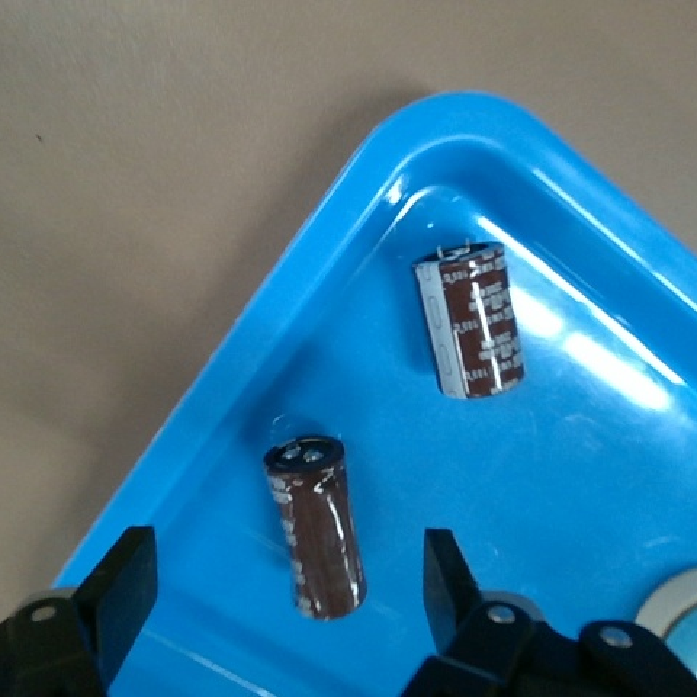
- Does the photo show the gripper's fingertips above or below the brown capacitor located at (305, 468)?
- In the photo, the gripper's fingertips are below the brown capacitor located at (305, 468).
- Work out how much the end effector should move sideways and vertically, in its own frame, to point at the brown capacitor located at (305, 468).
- Move 4 millimetres right and 21 millimetres up.
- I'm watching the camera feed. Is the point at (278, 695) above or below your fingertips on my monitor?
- In the image, the point at (278, 695) is below the fingertips.
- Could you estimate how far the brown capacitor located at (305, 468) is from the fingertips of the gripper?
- 36 millimetres from the fingertips.
